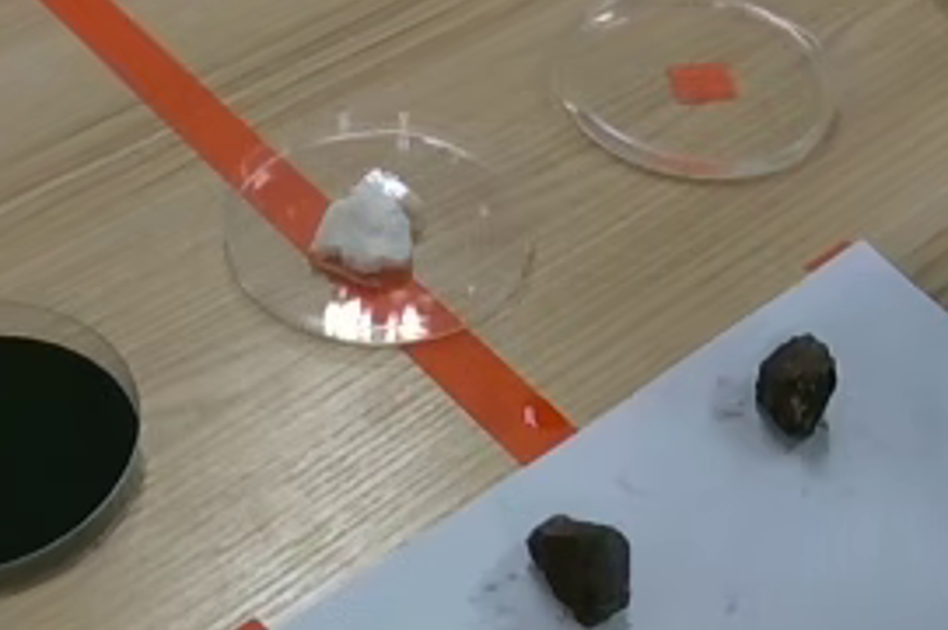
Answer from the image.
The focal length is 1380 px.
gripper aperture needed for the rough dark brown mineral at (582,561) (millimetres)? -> Around 22 mm.
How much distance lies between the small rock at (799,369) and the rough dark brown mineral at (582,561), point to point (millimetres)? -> Around 85 mm.
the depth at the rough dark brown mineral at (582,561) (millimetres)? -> Around 328 mm.
